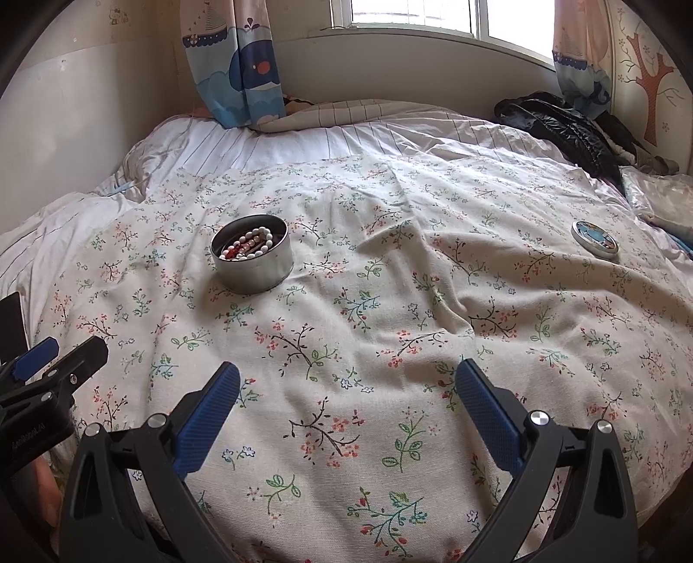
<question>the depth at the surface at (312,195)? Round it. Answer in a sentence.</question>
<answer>The surface at (312,195) sits 43 centimetres from the camera.</answer>
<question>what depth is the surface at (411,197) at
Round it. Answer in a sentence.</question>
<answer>The distance between the lens and the surface at (411,197) is 35 centimetres.</answer>
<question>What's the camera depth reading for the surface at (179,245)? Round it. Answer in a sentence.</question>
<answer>The image puts the surface at (179,245) at a depth of 38 centimetres.</answer>
